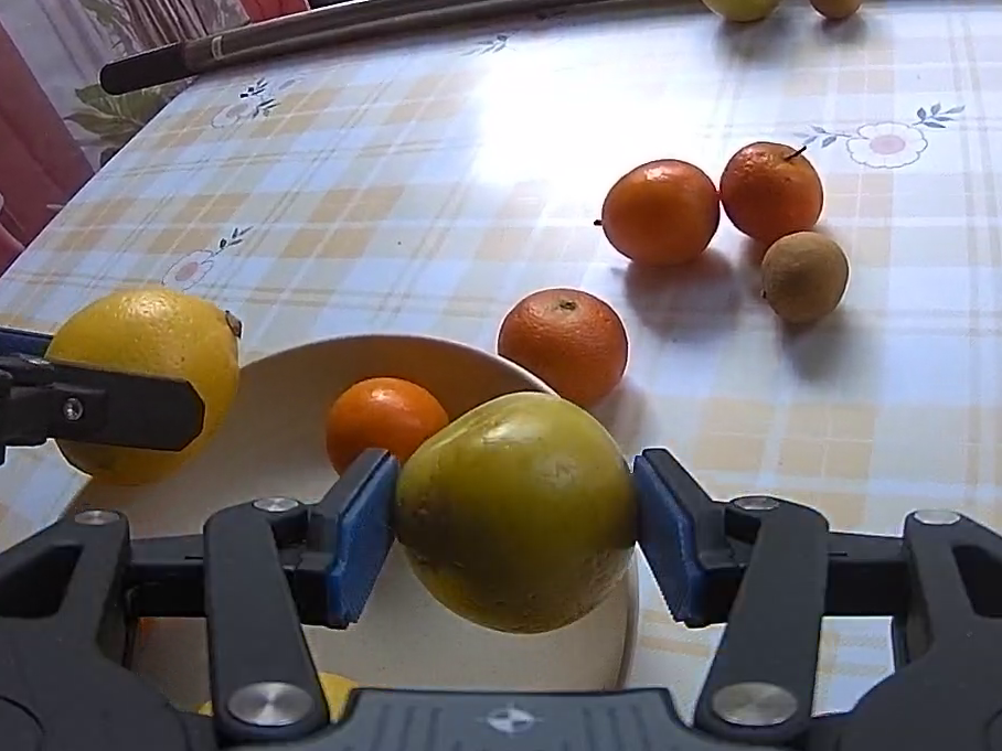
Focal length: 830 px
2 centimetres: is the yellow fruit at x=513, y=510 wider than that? Yes.
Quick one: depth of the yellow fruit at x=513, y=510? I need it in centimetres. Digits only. 11.9
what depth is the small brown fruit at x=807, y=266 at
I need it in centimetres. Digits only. 22.7
